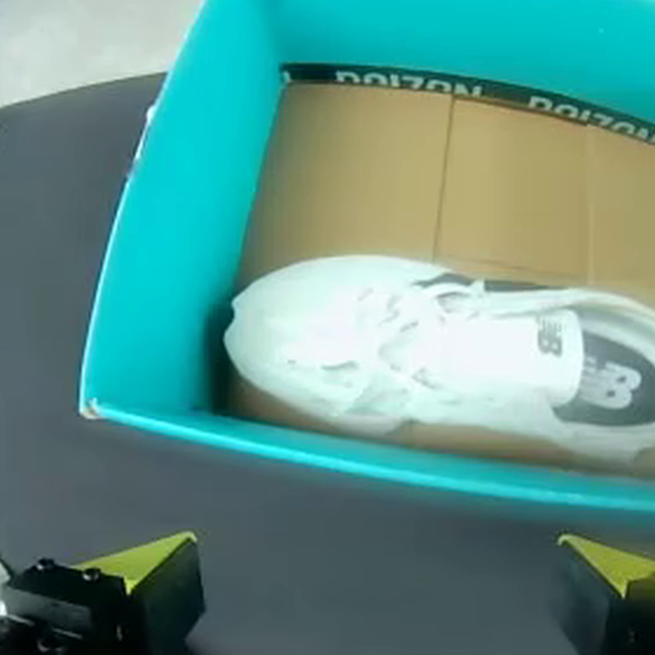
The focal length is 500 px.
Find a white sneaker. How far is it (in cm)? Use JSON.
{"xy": [370, 342], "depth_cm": 24.1}
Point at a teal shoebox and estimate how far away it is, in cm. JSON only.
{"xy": [288, 10], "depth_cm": 27.2}
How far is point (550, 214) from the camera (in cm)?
34.2
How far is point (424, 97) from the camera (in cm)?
35.4
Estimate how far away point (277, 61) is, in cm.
32.5
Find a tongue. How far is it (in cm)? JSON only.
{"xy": [532, 349], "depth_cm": 22.5}
